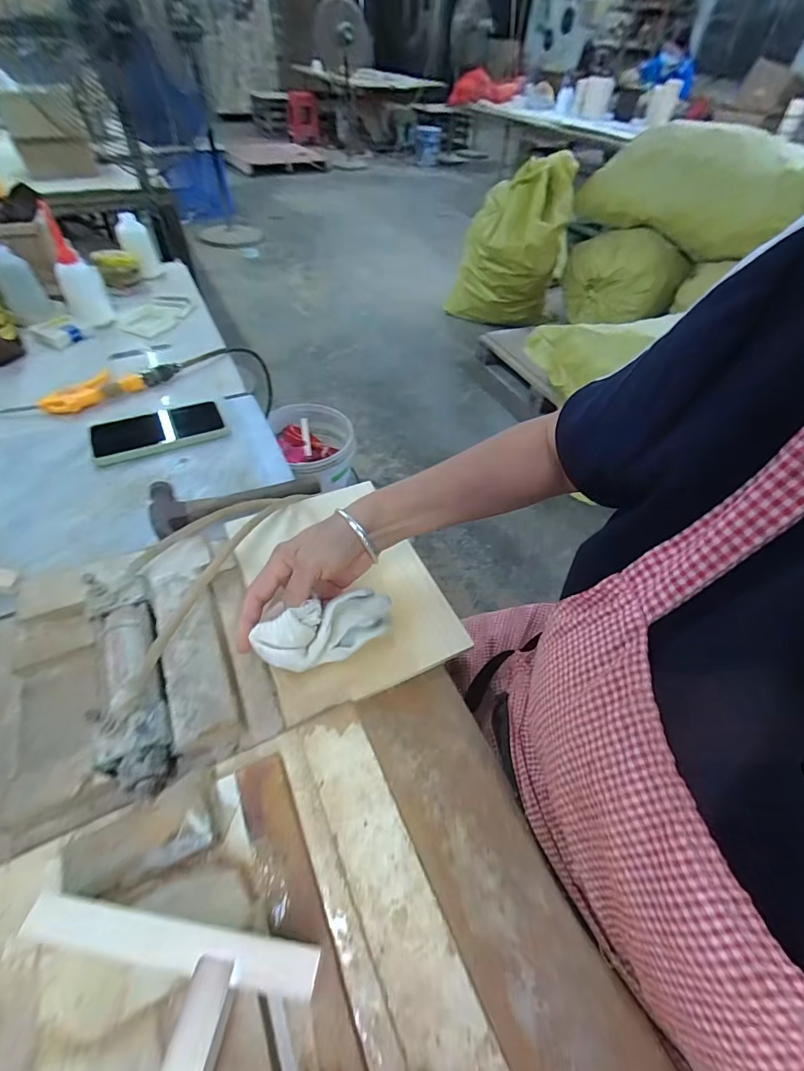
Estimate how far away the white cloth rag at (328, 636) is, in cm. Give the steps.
Edges: (251, 648), (390, 607)
Physical span across the view ≈ 11.7 cm
Span in the image = sqrt((390 - 251)^2 + (648 - 607)^2) = 145 px
Focal length ≈ 430 px
Distance = focal length * physical span / span in the image = 430 * 11.7 / 145 = 34.7 cm
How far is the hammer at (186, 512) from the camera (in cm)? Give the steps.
Edges: (152, 530), (317, 483)
Physical span across the view ≈ 20.6 cm
Span in the image = sqrt((317 - 152)^2 + (530 - 483)^2) = 172 px
Distance = focal length * physical span / span in the image = 430 * 20.6 / 172 = 51.5 cm
